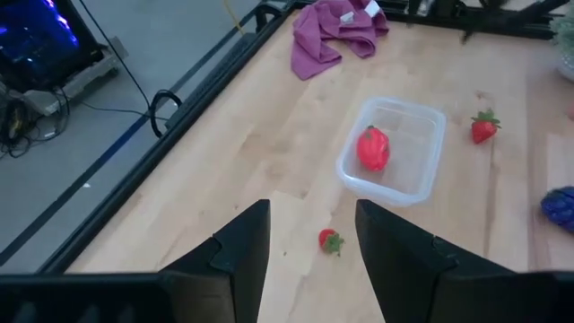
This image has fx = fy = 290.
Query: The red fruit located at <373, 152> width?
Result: 5.3 cm
